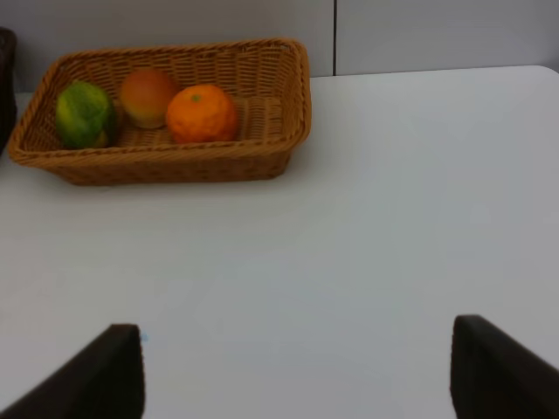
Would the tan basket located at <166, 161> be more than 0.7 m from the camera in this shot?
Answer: no
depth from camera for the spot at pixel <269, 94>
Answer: 0.638 m
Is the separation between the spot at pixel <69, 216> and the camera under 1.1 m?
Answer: yes
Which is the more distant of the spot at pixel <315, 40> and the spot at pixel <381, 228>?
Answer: the spot at pixel <315, 40>
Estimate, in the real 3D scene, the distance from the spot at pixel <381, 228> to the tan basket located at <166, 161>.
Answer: 0.212 m
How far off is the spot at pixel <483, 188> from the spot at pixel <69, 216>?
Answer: 0.414 m
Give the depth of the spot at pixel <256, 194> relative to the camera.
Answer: 0.540 m
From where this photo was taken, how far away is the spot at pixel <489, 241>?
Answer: 0.473 m
